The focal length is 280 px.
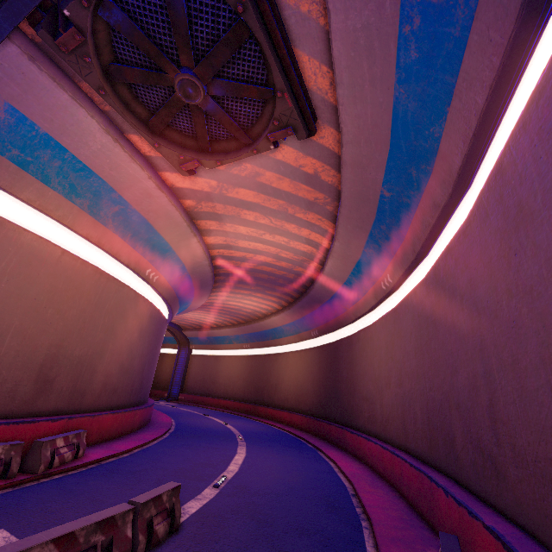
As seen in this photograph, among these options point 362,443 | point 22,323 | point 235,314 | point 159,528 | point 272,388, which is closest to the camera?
point 159,528

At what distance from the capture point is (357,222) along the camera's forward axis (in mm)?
12680

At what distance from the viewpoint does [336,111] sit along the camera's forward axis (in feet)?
28.9

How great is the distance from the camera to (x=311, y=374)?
27.2 meters

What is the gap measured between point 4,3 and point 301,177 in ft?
31.5

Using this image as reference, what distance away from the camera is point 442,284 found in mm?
8758

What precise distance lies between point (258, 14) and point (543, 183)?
6650mm

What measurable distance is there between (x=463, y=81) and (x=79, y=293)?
579 inches

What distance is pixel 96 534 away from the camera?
183 inches

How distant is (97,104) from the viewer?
30.9ft

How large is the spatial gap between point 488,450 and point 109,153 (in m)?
14.4

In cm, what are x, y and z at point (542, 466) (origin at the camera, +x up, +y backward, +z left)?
(-293, -425, -411)

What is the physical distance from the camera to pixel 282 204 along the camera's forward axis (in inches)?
559

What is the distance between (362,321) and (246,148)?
14.4 m

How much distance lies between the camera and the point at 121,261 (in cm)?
1411

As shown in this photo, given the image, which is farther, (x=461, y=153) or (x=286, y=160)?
(x=286, y=160)

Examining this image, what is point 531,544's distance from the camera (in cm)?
429

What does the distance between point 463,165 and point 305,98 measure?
16.8 ft

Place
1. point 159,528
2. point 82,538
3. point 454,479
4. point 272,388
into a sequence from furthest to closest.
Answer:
point 272,388 > point 454,479 > point 159,528 > point 82,538

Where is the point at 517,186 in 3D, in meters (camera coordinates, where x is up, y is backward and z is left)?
(1.53, -4.72, -4.14)

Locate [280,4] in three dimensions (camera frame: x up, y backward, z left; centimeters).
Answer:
(663, -675, -12)

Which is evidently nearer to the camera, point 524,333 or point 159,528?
point 524,333

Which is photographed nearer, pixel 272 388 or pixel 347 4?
pixel 347 4
